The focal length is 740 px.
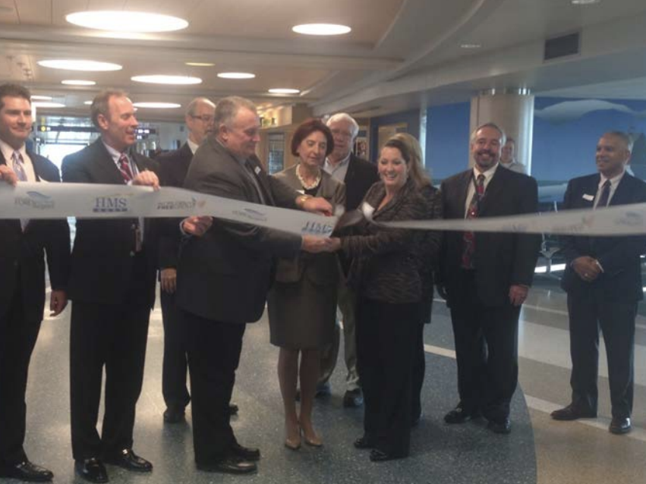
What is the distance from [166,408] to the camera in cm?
437

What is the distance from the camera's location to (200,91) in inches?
653

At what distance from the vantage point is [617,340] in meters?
4.38

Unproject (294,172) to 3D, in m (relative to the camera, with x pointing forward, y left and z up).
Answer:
(4.14, 0.16, 0.39)

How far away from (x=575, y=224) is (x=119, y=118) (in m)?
2.19

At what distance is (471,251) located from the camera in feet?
14.1

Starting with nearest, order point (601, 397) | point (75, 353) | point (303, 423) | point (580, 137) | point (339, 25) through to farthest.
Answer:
point (75, 353) < point (303, 423) < point (601, 397) < point (339, 25) < point (580, 137)

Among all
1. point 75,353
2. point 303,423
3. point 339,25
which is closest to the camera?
point 75,353

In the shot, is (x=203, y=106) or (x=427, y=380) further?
(x=427, y=380)

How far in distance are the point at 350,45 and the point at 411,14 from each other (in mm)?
2932

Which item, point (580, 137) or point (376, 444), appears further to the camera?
point (580, 137)

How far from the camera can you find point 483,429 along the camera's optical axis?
433 cm

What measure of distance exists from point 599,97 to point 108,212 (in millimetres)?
13411

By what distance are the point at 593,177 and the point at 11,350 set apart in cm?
341

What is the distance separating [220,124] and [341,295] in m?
1.78

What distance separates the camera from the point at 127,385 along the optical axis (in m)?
3.57

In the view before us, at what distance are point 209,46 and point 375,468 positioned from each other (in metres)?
6.95

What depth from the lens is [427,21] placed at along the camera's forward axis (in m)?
7.31

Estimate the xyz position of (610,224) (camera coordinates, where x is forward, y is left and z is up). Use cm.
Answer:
(368, -140, 8)

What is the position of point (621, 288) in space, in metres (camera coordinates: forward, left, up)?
(4.33, -1.71, -0.27)

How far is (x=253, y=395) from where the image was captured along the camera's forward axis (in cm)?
483

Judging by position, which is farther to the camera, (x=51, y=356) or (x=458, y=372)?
(x=51, y=356)

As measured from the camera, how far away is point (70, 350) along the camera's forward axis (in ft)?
11.1
